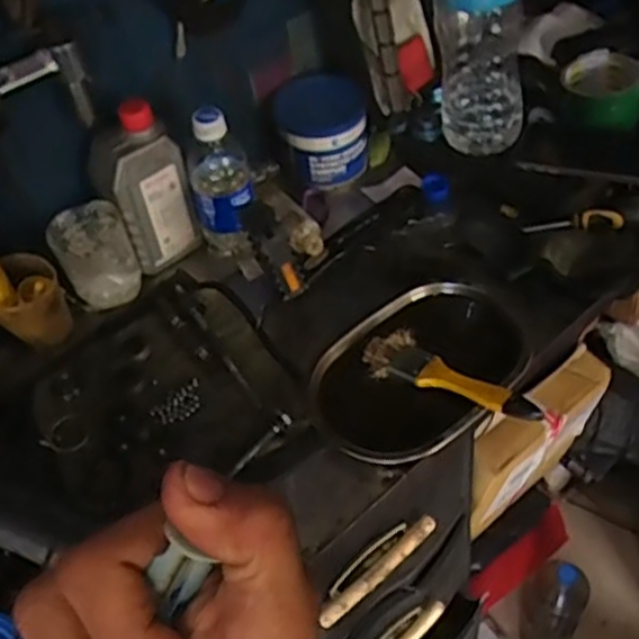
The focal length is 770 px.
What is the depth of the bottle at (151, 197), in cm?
78.6
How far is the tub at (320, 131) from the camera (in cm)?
89.4
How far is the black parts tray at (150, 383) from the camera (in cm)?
72.8
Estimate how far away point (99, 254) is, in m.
0.752
